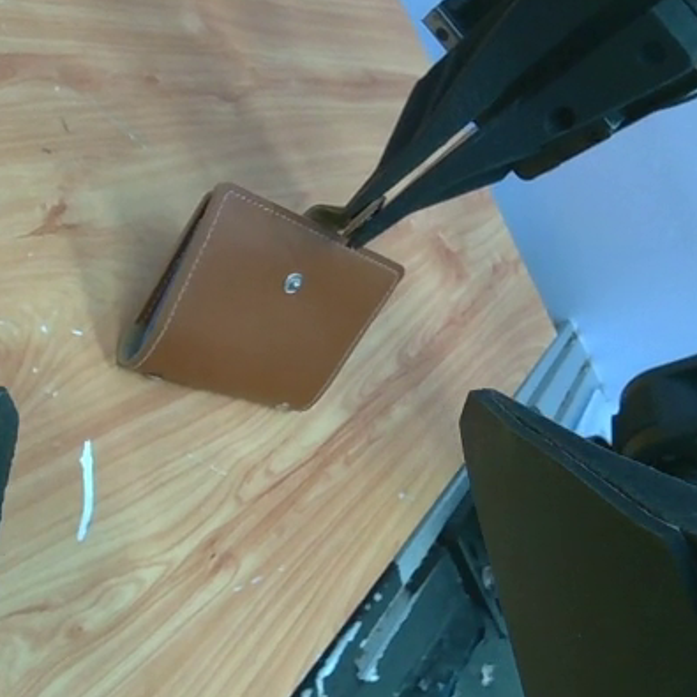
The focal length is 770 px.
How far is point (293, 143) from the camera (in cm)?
44.7
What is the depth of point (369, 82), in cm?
56.9
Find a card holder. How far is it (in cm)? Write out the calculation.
Position in the image: (249, 327)
Opposite edges: (217, 391), (307, 219)
Apparent span = √((307 − 217)² + (391 − 219)²) = 194 px
Physical span ≈ 7.7 cm
Depth = focal length × physical span / apparent span = 770 × 7.7 / 194 = 30.6 cm
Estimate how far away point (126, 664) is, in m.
0.243
